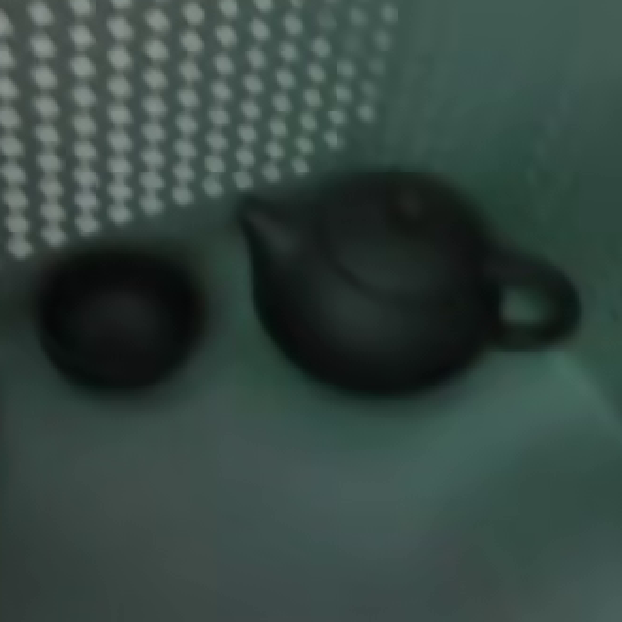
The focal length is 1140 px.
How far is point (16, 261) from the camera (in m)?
0.33
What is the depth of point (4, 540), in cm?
31.1
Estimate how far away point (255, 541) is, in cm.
32.8
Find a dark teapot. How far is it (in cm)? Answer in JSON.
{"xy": [392, 283], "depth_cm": 33.7}
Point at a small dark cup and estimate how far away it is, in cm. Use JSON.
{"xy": [121, 315], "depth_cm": 34.4}
